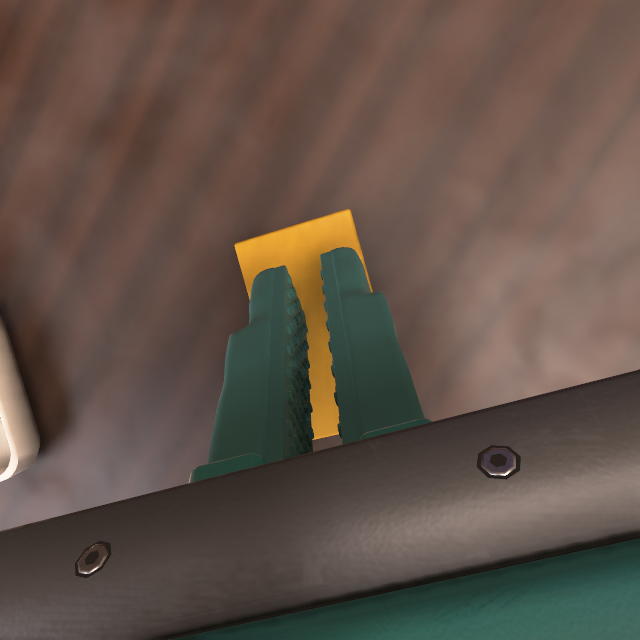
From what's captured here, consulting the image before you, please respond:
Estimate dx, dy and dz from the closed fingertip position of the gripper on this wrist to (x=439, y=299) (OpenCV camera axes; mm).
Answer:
(40, 3, 9)

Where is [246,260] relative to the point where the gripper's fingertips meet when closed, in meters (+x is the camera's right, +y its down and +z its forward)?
(-0.022, -0.010, 0.016)

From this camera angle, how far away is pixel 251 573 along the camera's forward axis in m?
0.056

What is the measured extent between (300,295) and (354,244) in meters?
0.024

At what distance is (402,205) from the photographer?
0.527ft

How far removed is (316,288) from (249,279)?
0.074ft

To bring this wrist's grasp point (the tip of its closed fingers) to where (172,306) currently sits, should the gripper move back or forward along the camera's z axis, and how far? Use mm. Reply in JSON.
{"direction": "forward", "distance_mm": 24}

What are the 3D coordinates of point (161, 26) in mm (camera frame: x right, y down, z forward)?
(-52, -96, 168)

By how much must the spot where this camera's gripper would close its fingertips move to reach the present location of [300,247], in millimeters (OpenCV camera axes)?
(-4, -14, 13)

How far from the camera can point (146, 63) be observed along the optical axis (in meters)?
0.170

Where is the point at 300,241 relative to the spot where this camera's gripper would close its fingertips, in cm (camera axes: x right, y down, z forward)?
(-0.4, -1.5, 1.3)

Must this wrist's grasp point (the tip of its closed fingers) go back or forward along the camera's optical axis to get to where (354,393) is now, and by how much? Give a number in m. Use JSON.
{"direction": "back", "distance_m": 0.060}

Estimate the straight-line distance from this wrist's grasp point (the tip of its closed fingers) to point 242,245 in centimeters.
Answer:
3.2

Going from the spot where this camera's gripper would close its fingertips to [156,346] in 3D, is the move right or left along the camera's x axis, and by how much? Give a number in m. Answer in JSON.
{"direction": "left", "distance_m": 0.055}

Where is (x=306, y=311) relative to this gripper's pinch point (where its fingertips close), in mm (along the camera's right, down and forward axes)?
(-2, 7, 15)

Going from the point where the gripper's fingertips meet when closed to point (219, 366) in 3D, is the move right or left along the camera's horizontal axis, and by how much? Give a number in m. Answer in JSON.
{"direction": "left", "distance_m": 0.032}

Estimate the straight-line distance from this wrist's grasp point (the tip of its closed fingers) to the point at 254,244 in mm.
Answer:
29

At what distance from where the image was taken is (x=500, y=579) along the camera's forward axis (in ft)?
0.157

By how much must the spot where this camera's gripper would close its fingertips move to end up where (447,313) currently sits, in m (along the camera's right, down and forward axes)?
(0.042, 0.008, 0.009)

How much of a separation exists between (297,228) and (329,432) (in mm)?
68
